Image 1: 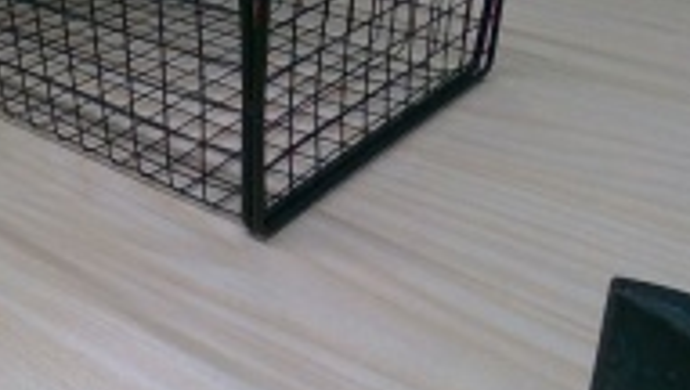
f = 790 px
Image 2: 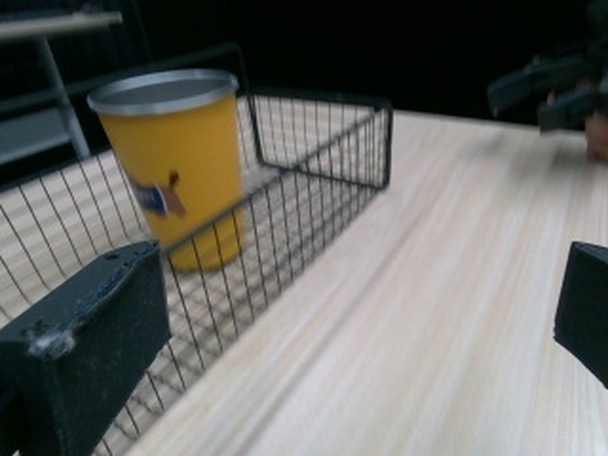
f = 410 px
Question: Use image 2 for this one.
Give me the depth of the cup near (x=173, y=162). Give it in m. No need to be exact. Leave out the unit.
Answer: 0.23

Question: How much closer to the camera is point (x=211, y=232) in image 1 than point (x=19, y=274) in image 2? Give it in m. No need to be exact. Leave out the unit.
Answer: 0.08

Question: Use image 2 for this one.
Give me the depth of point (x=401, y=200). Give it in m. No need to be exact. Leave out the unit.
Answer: 0.35

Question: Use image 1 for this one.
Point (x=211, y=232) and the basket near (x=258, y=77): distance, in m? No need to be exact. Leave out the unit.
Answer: 0.05

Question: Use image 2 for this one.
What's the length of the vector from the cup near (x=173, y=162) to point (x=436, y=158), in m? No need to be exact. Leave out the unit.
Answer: 0.28

